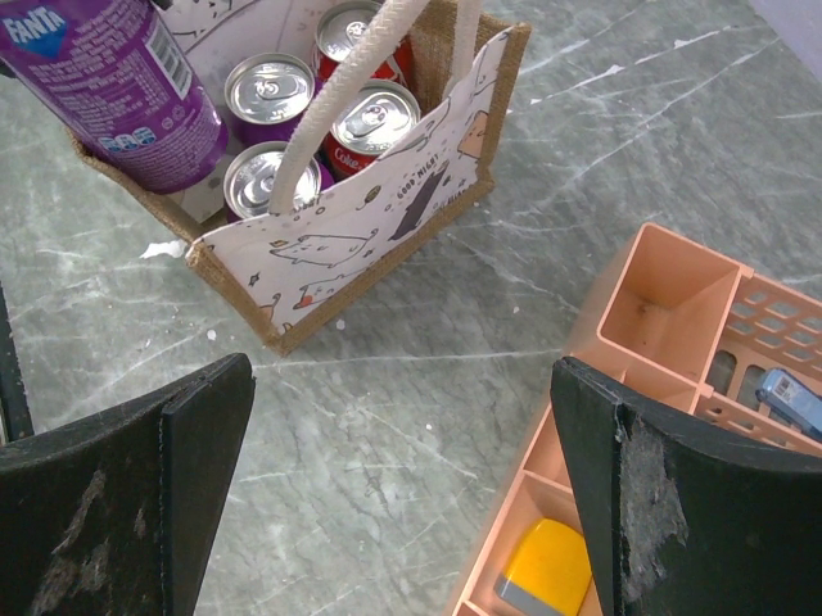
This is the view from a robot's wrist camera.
Give the straight-line distance between the canvas bag at 347,244 and the tool tip. Answer in cm. No need to be exact. About 16 cm straight-line.
